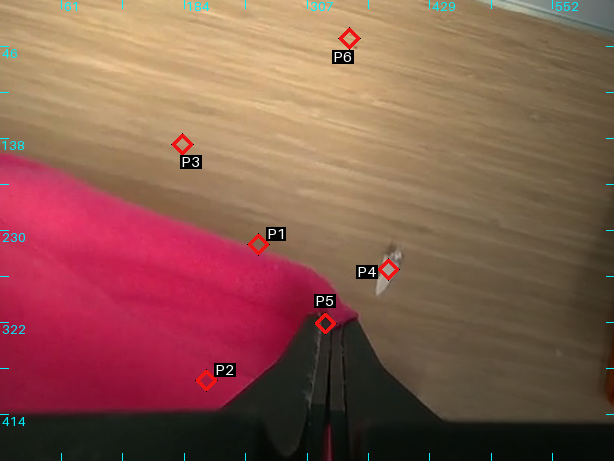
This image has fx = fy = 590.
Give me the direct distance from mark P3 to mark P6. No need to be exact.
0.13m

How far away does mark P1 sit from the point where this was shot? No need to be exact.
0.36m

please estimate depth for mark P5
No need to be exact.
0.14m

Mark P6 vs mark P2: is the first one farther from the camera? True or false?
True

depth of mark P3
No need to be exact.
0.37m

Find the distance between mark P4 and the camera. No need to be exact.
0.36m

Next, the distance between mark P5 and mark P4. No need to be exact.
0.22m

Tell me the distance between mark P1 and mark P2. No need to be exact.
0.13m

